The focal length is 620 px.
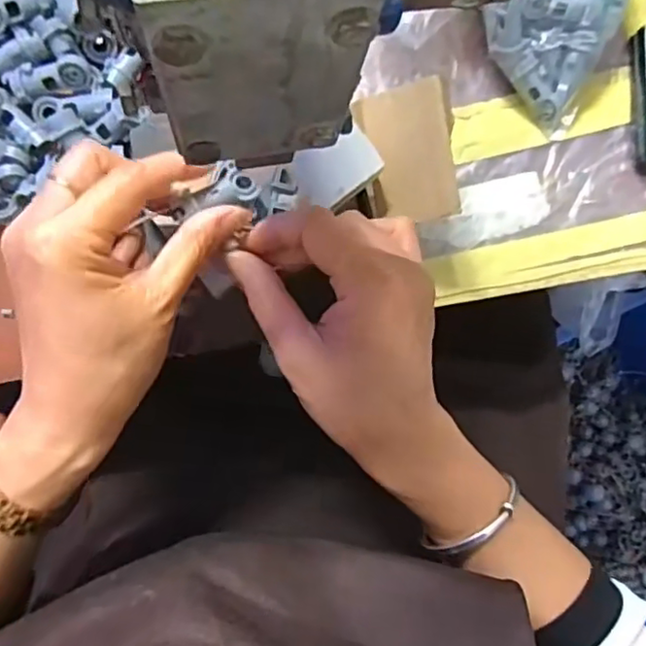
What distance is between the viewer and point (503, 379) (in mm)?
484

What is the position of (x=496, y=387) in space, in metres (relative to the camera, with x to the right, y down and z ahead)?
(0.138, 0.051, 0.487)

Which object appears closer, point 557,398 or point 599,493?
point 557,398

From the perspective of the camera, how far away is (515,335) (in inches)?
18.86

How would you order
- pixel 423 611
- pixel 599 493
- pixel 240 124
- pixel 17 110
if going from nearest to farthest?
1. pixel 240 124
2. pixel 423 611
3. pixel 17 110
4. pixel 599 493

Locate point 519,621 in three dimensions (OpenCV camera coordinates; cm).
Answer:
(7.8, 11.9, 24.0)

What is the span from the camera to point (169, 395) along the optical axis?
1.354 ft

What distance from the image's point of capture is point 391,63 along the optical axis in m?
0.38

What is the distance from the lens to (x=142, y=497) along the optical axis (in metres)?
0.41

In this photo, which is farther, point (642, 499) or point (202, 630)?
point (642, 499)

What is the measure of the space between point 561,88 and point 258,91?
27.2 centimetres

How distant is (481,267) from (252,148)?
206 mm

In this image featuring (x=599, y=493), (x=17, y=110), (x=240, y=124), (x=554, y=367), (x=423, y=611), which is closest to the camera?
(x=240, y=124)

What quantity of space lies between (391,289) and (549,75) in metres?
0.22

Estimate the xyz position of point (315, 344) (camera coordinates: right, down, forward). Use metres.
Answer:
(-0.003, 0.009, 0.260)

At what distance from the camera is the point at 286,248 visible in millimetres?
280

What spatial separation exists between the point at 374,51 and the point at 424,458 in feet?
0.82

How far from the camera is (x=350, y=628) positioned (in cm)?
24.1

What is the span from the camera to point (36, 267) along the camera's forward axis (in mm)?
235

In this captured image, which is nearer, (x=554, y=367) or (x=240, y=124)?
(x=240, y=124)

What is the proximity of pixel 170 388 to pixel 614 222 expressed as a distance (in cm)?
30.4

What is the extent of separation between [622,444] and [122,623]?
0.94m

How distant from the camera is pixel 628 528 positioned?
95.1 centimetres
